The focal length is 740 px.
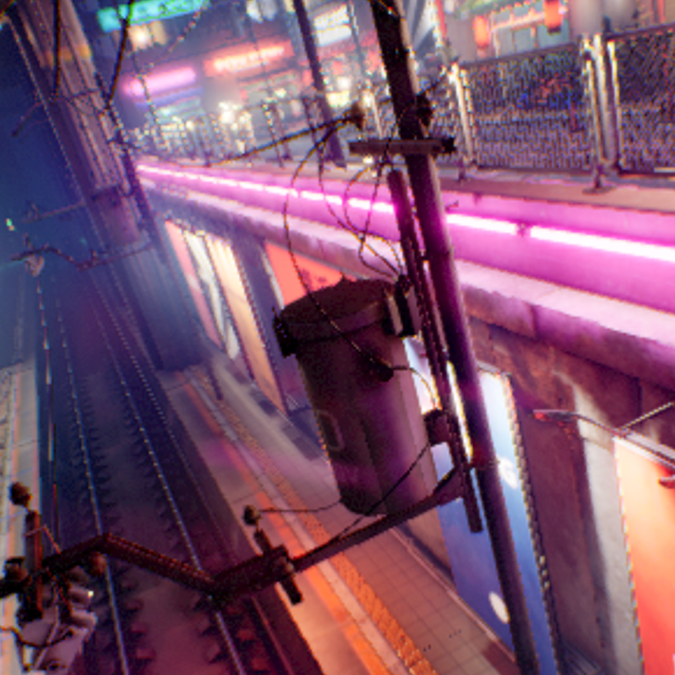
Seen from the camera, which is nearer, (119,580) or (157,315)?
(119,580)

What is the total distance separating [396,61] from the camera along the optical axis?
509cm

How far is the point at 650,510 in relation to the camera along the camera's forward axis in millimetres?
5341

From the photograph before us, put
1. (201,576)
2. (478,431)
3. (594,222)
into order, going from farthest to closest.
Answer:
(594,222) → (478,431) → (201,576)

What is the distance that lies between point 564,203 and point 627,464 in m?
2.58

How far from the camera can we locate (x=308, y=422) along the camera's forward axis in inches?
785

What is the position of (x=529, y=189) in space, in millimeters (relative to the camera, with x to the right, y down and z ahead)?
(2007, -1475, 7756)

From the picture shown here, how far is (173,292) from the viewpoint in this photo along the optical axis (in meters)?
28.5

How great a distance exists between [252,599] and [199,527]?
12.1 feet

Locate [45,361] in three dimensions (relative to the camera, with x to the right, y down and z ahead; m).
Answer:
(-14.27, 1.48, 38.26)

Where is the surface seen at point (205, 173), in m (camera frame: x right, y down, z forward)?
(-3.58, -4.44, 22.01)

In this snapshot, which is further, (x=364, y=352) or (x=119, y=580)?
(x=119, y=580)

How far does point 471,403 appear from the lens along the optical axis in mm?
5898

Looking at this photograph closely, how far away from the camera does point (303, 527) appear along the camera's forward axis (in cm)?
1612

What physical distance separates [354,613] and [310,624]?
0.83 metres

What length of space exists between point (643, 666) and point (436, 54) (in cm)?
3154

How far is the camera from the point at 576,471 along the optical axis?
297 inches

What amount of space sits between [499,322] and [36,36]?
22846mm

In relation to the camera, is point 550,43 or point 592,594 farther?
point 550,43

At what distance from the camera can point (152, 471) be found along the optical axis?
23.8m

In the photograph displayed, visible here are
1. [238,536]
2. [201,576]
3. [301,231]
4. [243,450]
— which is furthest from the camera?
[243,450]

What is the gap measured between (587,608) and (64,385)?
1244 inches

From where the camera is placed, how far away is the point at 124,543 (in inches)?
206
